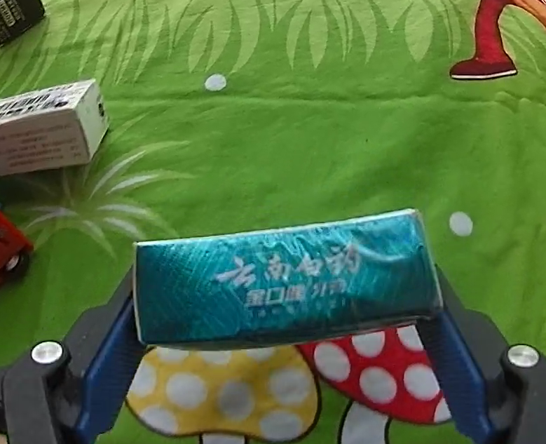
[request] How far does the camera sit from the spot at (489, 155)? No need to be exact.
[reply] Approx. 7in
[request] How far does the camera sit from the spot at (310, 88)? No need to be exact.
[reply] Approx. 7in
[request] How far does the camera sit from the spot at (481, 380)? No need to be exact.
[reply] Approx. 3in
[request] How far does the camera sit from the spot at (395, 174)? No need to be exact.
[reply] Approx. 6in
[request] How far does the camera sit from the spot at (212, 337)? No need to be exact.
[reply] Approx. 4in
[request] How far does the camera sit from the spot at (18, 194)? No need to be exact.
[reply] Approx. 7in
